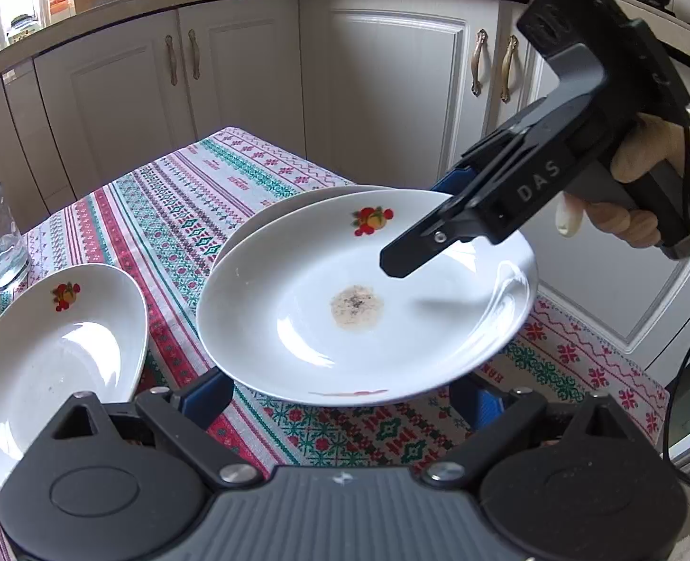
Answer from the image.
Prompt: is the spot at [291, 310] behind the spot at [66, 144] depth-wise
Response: No

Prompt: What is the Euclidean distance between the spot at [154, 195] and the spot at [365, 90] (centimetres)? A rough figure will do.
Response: It's about 68 centimeters.

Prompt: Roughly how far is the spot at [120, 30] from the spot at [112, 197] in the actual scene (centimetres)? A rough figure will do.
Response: Estimated: 58 centimeters.

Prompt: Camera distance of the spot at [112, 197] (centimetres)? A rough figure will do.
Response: About 34 centimeters from the camera.

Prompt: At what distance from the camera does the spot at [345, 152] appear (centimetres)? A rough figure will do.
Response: Depth: 102 centimeters.

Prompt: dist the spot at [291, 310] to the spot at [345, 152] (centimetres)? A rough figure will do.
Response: That's roughly 93 centimeters.

